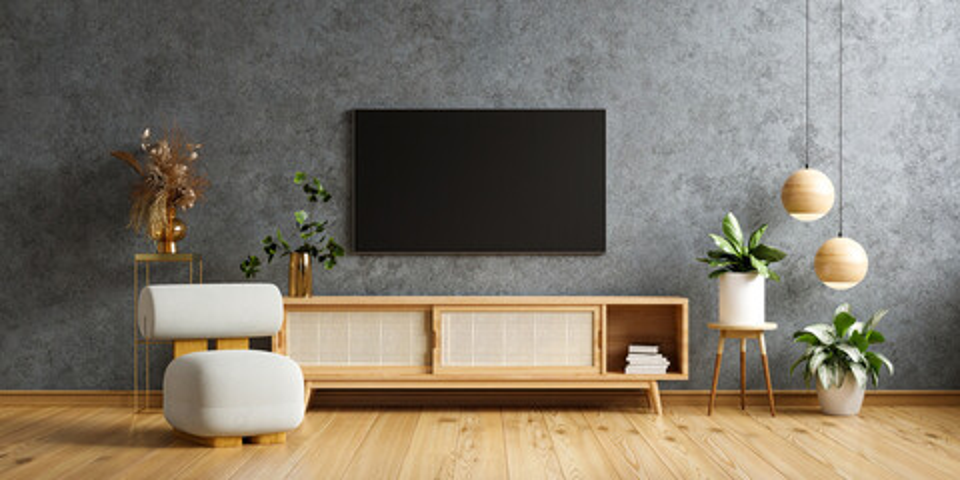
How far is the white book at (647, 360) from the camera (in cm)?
487.5
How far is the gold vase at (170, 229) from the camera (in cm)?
493.8
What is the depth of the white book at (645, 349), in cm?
491.0
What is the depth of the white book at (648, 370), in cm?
486.7
